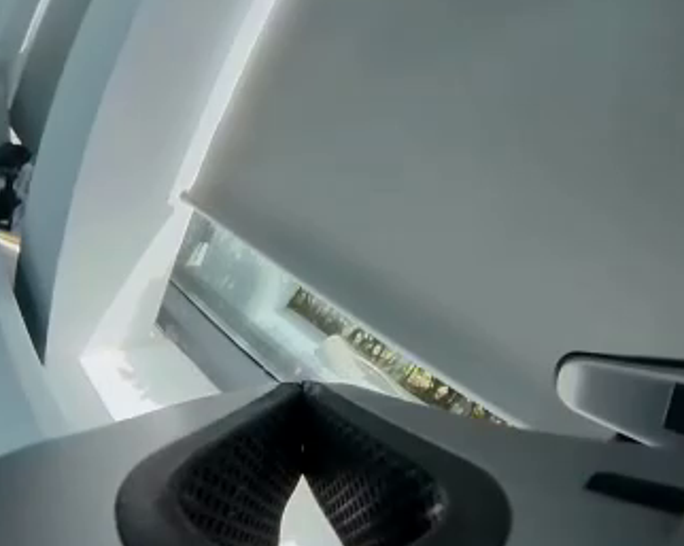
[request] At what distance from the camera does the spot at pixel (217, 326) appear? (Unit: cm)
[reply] 63.0 centimeters
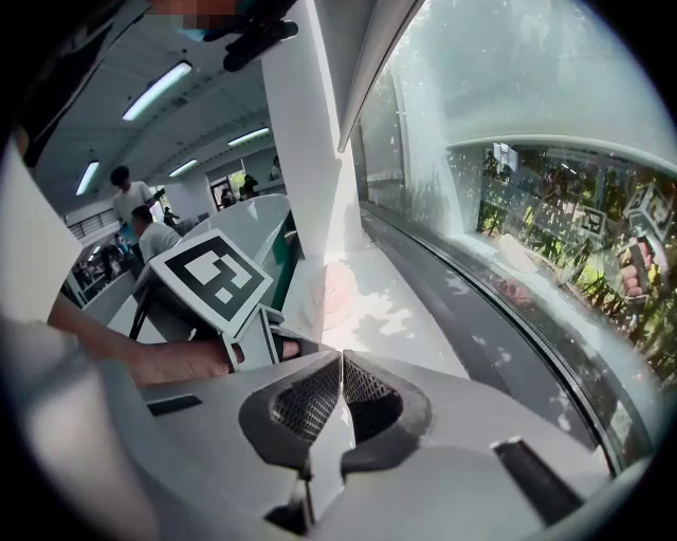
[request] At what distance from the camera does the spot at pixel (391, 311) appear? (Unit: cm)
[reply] 28.7 centimeters
